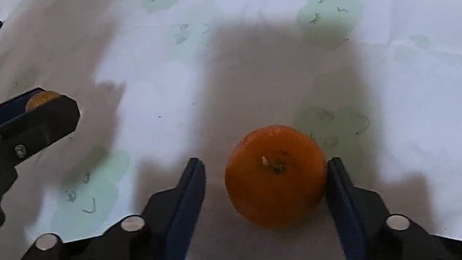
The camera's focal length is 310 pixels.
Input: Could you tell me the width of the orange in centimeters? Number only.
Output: 3.6
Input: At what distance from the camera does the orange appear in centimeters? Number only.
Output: 9.8
